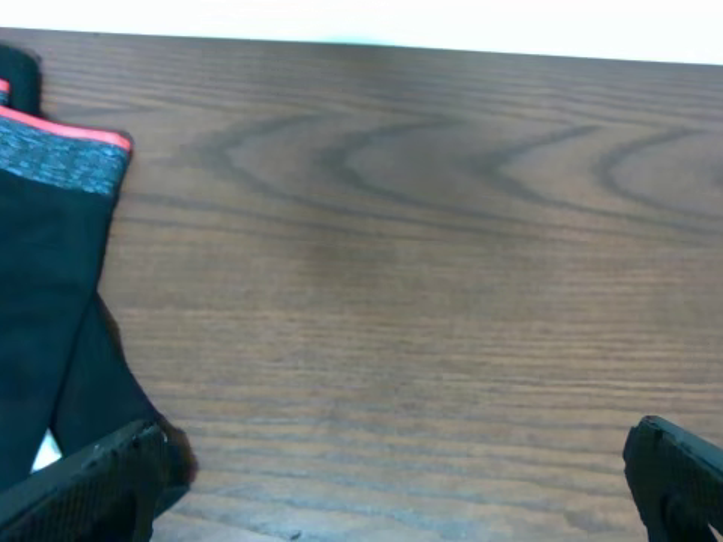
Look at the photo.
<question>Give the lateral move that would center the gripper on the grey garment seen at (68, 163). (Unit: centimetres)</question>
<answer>left: 21.8 cm</answer>
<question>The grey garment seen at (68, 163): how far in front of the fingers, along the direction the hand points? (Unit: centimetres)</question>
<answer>approximately 24.7 cm</answer>
